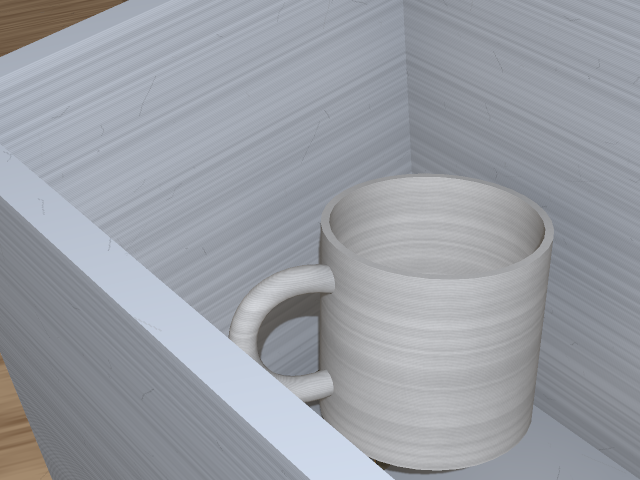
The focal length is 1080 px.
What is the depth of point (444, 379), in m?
0.364
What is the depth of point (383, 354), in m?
0.365
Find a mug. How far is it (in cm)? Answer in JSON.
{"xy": [421, 332], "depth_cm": 35.6}
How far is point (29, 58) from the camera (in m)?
0.328
